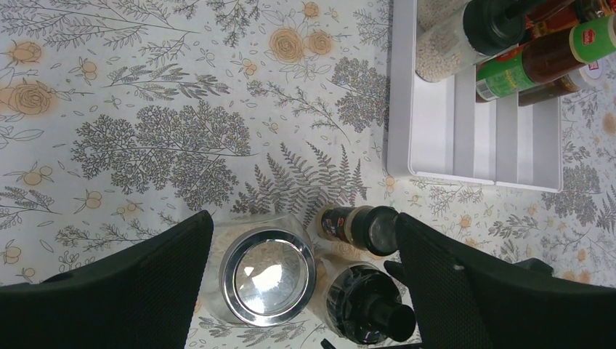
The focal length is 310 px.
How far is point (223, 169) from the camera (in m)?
0.312
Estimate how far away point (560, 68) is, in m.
0.332
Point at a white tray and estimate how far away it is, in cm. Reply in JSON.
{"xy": [460, 139], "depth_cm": 41.1}
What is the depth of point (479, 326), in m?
0.078
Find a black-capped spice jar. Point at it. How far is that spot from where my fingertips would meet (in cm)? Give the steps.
Where the fingertips would meet: pixel (304, 217), depth ≈ 14.9 cm
Black-capped spice jar: pixel (356, 225), depth ≈ 26.5 cm
Ahead = object depth - fingertip depth = 26.5 - 14.9 = 11.6 cm
Right of the fingertips ≈ 4.2 cm
Down from the fingertips ≈ 2.2 cm
Straight-line distance = √(ahead² + right² + down²) = √(11.6² + 4.2² + 2.2²) = 12.5 cm
